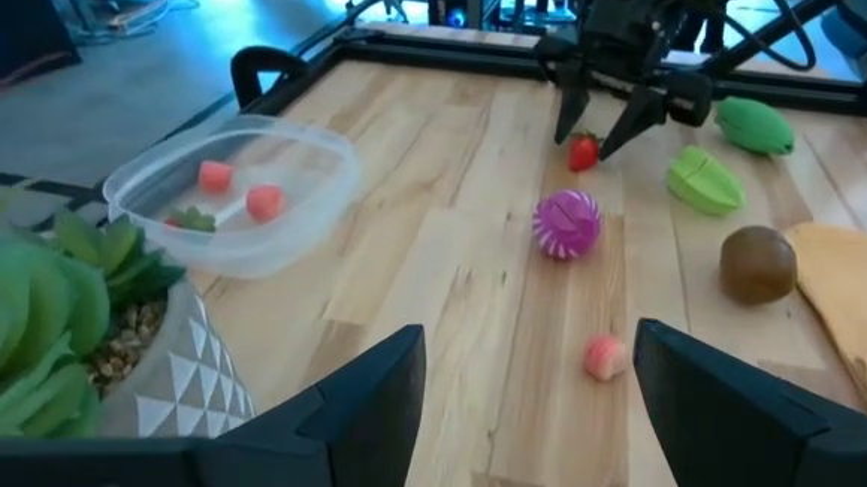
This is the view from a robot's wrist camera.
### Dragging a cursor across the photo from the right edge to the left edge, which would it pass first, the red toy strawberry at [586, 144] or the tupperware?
The red toy strawberry

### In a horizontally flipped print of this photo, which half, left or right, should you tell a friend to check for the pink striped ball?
Left

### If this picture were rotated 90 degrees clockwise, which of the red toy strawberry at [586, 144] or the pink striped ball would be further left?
The pink striped ball

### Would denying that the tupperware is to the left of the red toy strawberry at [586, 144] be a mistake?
Yes

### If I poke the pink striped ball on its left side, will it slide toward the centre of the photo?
No

